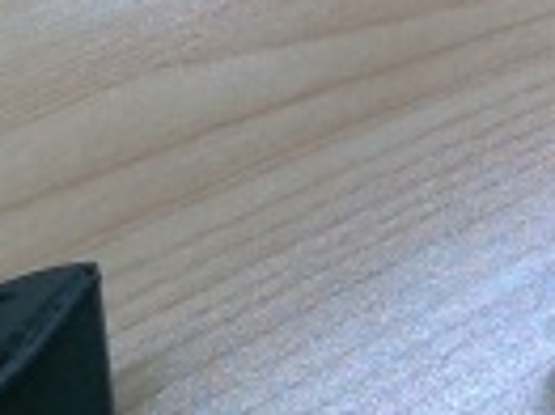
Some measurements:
Input: Estimate the real-world distance between the spot at pixel (544, 218) and the spot at pixel (514, 31). Tell me briefly.
Output: Roughly 0.031 metres in a straight line.
Input: Estimate the real-world distance between the spot at pixel (328, 222) and the spot at pixel (341, 129). Tell me briefly.
Output: Roughly 0.014 metres in a straight line.
Input: Estimate the real-world distance between the spot at pixel (497, 163) and the spot at pixel (425, 290). Tell me briefly.
Output: Roughly 0.021 metres in a straight line.
Input: Is the spot at pixel (222, 340) further away from the camera than the spot at pixel (514, 31)? (Y/N)
Output: N
Input: distance from camera to the spot at pixel (341, 129)? Tell me briefly.
Output: Looks like 0.123 metres.
Input: depth of the spot at pixel (328, 222)
Tell me briefly.
Output: 0.116 metres from the camera.
